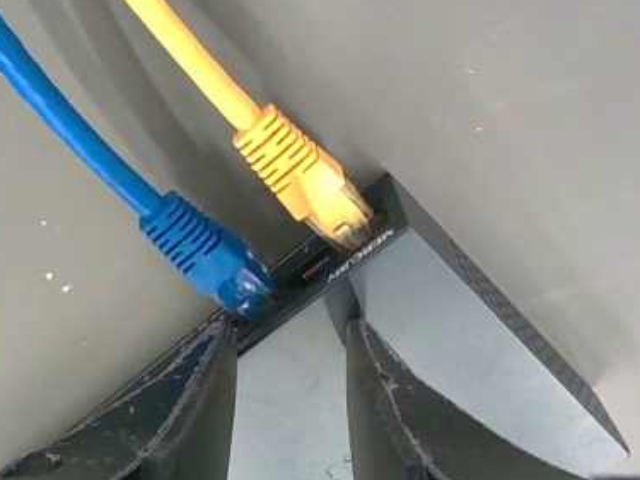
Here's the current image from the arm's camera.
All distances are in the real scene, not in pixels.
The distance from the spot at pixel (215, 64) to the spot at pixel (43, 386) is 107 mm.
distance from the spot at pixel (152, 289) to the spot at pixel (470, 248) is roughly 79 mm
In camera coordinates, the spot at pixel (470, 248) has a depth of 166 mm.
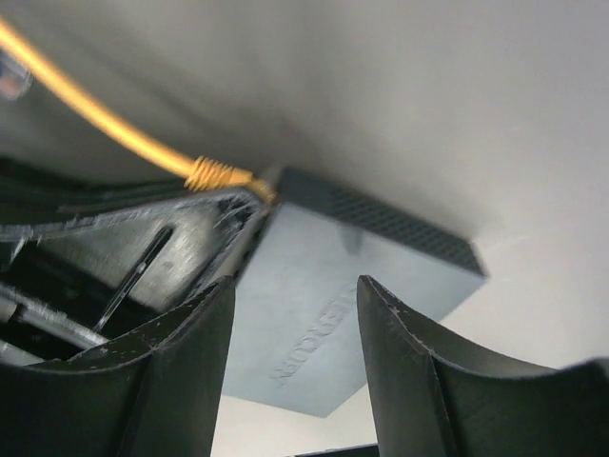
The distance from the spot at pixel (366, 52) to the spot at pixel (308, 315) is 133 mm.
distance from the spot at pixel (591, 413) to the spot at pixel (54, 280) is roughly 188 mm
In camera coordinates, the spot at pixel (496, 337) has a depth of 242 mm.
